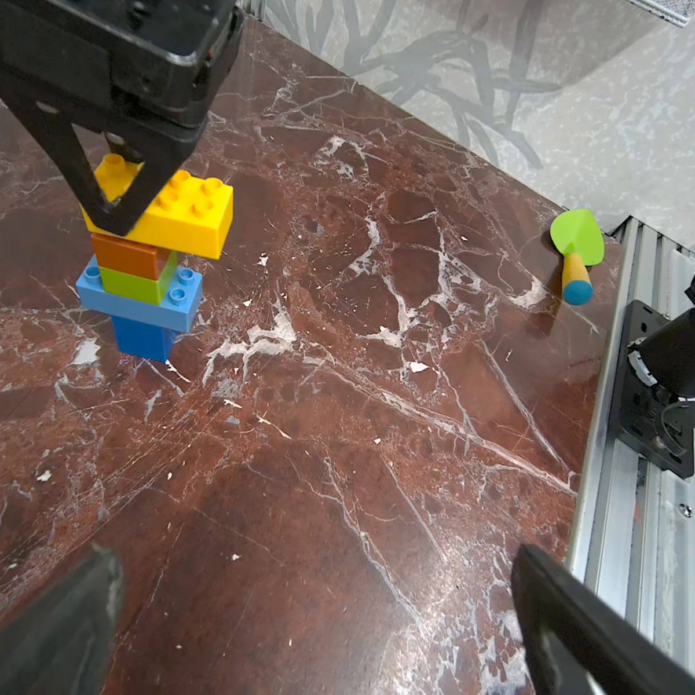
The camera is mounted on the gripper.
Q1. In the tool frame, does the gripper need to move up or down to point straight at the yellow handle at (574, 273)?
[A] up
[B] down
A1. [B]

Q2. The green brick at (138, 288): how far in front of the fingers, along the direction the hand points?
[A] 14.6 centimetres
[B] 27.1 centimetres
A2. [A]

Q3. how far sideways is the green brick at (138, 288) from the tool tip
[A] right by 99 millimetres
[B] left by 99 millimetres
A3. [B]

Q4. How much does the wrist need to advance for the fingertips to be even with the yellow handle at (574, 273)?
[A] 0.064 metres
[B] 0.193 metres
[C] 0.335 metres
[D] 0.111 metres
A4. [C]

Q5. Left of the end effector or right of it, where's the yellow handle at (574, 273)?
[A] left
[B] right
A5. [B]

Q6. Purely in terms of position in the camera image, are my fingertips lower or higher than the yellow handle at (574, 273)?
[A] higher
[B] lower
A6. [B]

